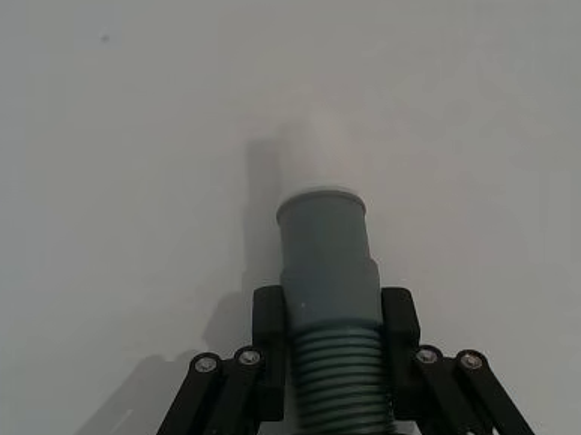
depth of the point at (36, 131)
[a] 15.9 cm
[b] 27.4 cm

[a] 15.9 cm

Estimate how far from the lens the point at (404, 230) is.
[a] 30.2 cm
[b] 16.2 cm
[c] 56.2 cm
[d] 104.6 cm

[b] 16.2 cm

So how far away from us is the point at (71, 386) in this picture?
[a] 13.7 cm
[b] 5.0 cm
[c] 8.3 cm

[a] 13.7 cm

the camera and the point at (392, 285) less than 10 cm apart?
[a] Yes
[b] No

[b] No

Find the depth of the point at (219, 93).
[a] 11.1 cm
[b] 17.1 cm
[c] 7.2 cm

[b] 17.1 cm

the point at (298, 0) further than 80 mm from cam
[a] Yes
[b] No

[a] Yes

